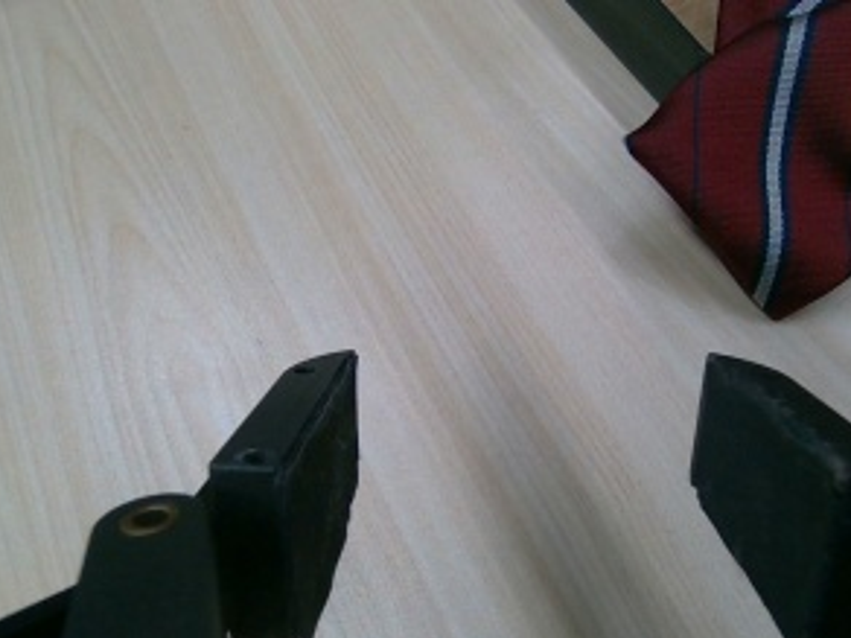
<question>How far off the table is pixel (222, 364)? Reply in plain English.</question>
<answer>Its height is 0.0 cm.</answer>
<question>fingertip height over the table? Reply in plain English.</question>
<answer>I'd estimate 5.3 cm.</answer>
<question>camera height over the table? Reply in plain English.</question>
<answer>The camera is at 16.2 cm.</answer>
